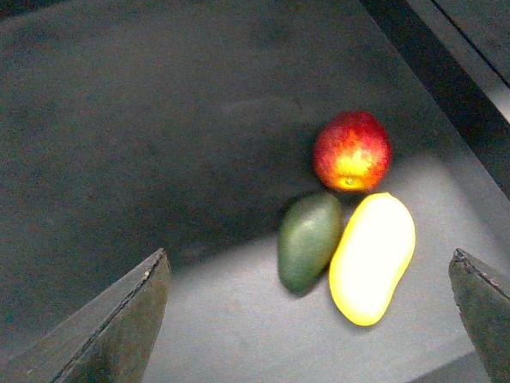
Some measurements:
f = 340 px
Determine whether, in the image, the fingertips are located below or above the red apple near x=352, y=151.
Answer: In the image, the fingertips are below the red apple near x=352, y=151.
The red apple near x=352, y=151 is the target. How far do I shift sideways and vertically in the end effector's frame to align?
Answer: The gripper should go 63 mm to the right and 66 mm down.
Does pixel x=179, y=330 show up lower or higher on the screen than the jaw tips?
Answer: In the shot, pixel x=179, y=330 appears lower than the jaw tips.
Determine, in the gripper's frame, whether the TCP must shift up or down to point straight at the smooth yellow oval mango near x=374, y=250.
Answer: Move the gripper down.
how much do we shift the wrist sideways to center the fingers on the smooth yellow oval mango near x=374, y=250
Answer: It's 80 mm to the right.
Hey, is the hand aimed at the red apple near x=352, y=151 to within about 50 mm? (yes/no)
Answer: no
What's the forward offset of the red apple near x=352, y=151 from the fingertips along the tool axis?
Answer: Roughly 214 mm ahead of the tips.
